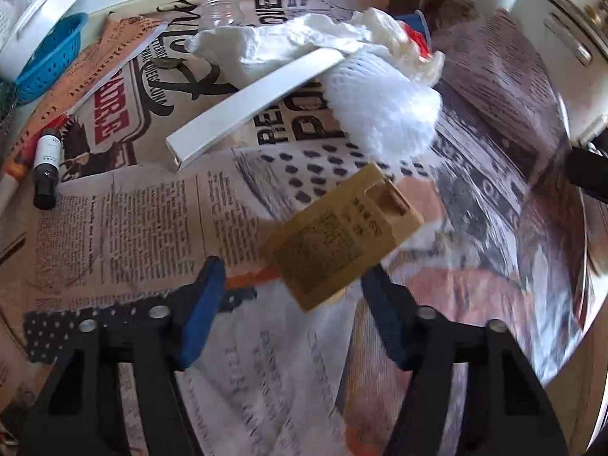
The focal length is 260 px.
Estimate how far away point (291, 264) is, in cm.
10.5
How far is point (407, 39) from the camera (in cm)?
17.5
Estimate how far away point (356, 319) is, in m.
0.132
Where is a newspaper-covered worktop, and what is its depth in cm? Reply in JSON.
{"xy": [122, 219], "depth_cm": 14.3}
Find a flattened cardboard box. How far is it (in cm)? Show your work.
Position in the image: (345, 234)
Edge pixels: (281, 279), (399, 189)
Apparent size = √((399 − 281)² + (279 − 189)²) = 148 px
True size ≈ 6.4 cm
Depth = focal length × true size ÷ apparent size = 260 × 6.4 ÷ 148 = 11.2 cm
